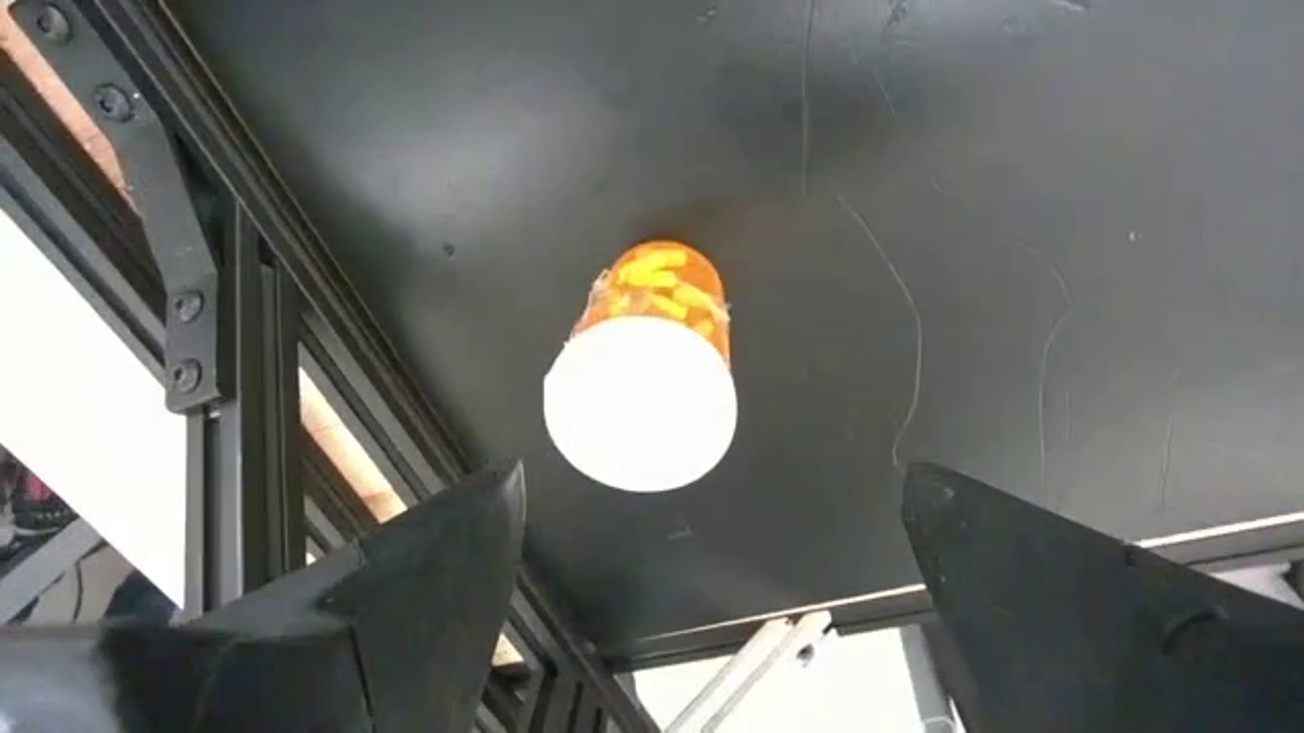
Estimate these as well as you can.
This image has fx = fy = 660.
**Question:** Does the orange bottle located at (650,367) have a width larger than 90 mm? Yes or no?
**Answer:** no

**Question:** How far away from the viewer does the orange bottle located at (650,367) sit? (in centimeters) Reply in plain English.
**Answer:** The distance between the lens and the orange bottle located at (650,367) is 14.4 cm.

